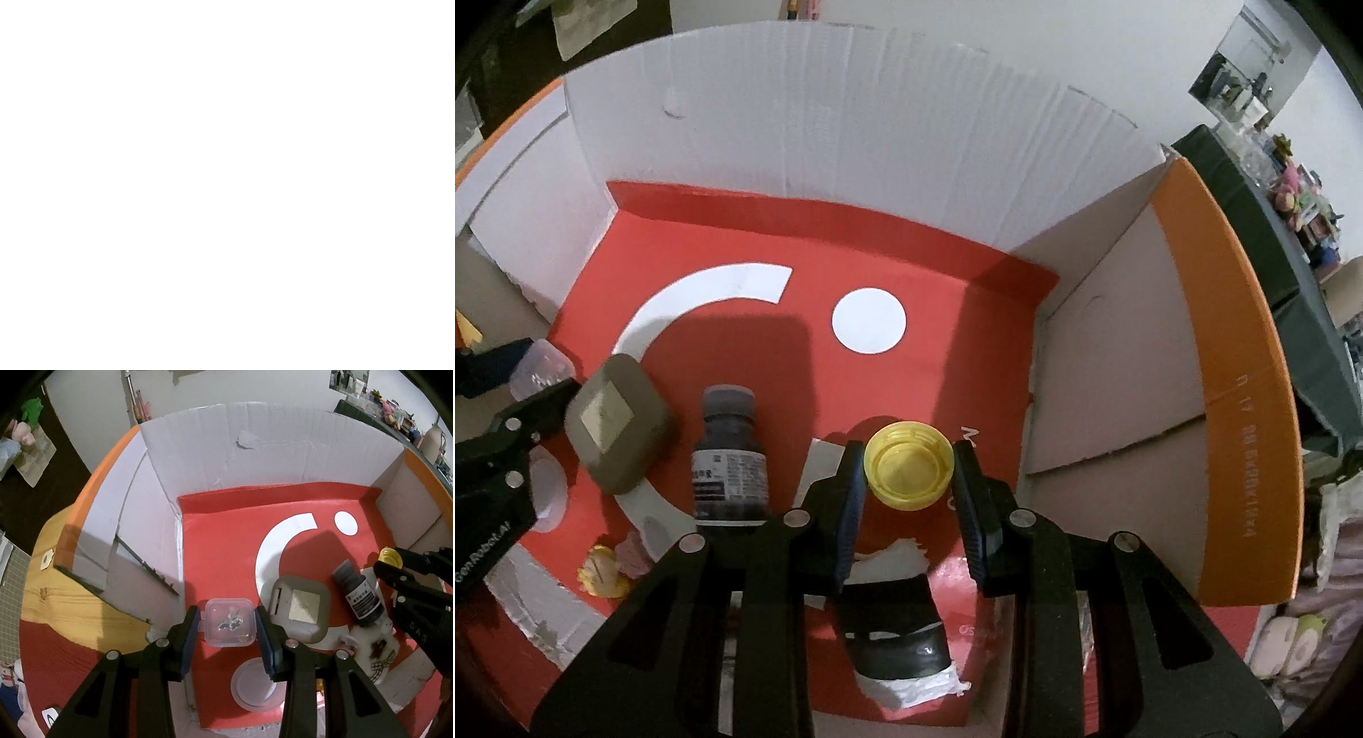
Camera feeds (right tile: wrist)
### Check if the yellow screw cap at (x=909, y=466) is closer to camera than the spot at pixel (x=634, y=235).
Yes.

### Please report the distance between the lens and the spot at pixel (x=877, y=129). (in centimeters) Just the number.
10.7

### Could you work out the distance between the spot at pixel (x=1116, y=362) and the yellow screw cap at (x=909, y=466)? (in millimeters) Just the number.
79

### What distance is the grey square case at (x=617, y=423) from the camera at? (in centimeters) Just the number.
9.7

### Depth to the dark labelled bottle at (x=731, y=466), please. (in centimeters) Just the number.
9.7

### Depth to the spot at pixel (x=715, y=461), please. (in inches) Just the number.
3.8

